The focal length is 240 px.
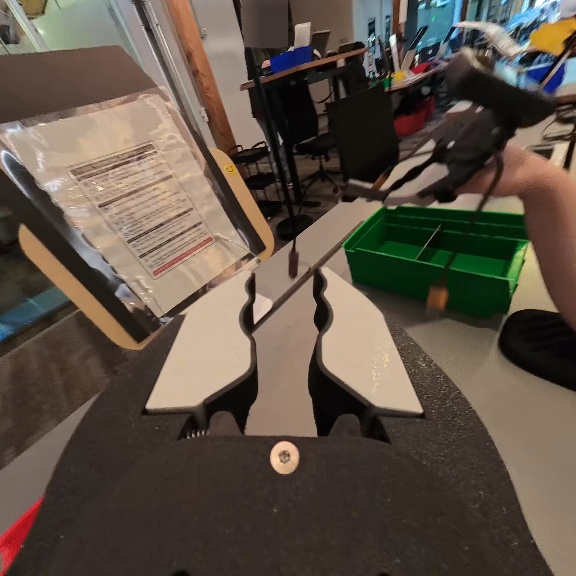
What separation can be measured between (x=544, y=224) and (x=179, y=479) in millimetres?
433

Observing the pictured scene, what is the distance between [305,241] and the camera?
781 millimetres

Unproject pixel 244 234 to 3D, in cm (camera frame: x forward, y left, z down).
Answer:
(47.9, 8.7, -10.6)

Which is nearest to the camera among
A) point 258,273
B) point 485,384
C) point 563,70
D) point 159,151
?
point 485,384

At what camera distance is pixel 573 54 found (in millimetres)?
1763

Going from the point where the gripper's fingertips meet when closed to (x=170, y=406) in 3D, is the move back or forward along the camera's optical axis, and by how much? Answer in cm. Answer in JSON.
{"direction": "back", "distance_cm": 8.2}

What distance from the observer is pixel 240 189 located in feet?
1.56

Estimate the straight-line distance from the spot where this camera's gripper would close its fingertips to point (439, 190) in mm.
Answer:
274

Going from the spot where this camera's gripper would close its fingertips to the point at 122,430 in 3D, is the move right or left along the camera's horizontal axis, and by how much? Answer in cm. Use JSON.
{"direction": "left", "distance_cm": 3.8}

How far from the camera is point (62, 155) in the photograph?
0.32 m

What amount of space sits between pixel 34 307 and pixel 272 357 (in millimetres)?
3230

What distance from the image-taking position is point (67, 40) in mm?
2888

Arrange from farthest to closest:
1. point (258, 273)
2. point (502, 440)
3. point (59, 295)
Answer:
point (59, 295)
point (258, 273)
point (502, 440)

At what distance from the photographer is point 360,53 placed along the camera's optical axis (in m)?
2.44

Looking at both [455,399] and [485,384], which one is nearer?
[455,399]

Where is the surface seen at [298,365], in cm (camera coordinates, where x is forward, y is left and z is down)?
(44.1, -1.8, 14.1)

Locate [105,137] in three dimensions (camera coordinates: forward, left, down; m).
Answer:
(0.340, 0.257, -0.212)

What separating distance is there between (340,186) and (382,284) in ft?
8.82

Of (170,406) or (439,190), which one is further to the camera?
(439,190)

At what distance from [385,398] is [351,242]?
1.672 ft

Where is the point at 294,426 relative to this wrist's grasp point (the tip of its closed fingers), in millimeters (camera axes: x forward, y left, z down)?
(220, -11, 217)

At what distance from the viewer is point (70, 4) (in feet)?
8.90

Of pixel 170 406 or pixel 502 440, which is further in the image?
pixel 502 440

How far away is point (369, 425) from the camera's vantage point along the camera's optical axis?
2.49 inches

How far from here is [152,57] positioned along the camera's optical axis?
3.13m

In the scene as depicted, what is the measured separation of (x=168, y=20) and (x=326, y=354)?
11.236 ft

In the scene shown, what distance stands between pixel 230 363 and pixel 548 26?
7.501ft
